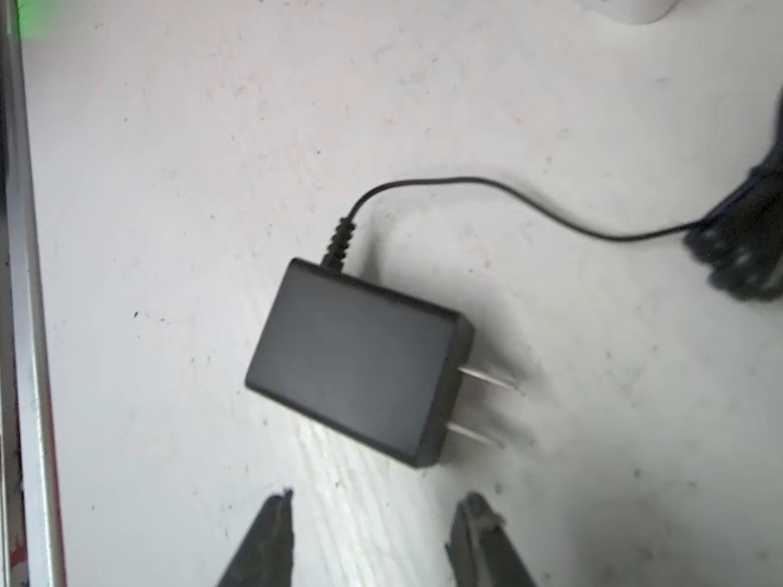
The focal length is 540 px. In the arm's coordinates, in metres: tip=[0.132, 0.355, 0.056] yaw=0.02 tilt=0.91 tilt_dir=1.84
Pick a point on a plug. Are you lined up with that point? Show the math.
Plug: at (362, 353)
Where the gripper would land if lowered straight down: (425, 499)
Error right in the image ≈ -0.008 m
Error up in the image ≈ 0.031 m
Image right, in the arm's axes = (cos(yaw), sin(yaw)) = (cos(0.02), sin(0.02)) = (1.000, 0.020)
Image up, in the arm's axes = (-sin(yaw), cos(yaw)) = (-0.020, 1.000)
Move = error right * image right + error up * image up = -0.008 * (1.000, 0.020) + 0.031 * (-0.020, 1.000) = (-0.009, 0.031) m
New position = tip + move = (0.132, 0.355) + (-0.009, 0.031) = (0.123, 0.386) m
Distance to move = sqrt((-0.009)^2 + 0.031^2) = 0.032 m
Lined up (within 0.02 m)? 0.032 >= 0.02, so no
